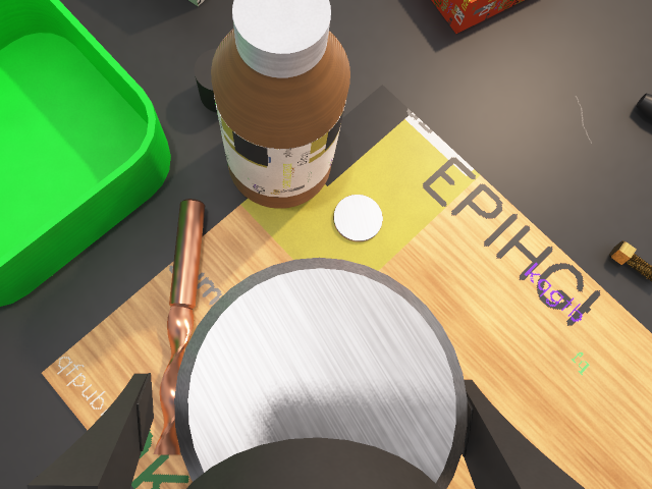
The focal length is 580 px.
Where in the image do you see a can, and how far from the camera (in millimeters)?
(321, 369), 145 millimeters

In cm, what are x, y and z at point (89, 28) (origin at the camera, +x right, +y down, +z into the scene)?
(-12.2, -11.2, 29.3)

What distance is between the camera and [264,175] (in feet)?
0.774

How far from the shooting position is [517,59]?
30.7 cm

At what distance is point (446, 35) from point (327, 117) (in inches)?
5.46

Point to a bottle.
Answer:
(280,99)

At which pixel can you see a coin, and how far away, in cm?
[358, 218], 27.2 cm

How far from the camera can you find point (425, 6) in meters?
0.312

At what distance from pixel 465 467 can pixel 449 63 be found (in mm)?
195

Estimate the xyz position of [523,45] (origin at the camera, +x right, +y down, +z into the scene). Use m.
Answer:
(0.103, -0.104, 0.310)

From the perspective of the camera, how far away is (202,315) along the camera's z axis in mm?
255

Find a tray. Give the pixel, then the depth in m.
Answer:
(1, 148), 0.267 m

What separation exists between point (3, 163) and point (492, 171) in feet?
0.768

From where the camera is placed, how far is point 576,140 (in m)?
0.297

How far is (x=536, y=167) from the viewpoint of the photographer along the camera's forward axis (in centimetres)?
29.0

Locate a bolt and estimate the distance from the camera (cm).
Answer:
(635,262), 27.4 cm

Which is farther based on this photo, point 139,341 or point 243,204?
point 243,204

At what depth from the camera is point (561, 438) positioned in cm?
25.4

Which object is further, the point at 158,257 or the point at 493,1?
the point at 493,1

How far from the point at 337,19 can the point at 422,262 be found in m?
0.136

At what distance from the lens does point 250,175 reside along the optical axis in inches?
9.52
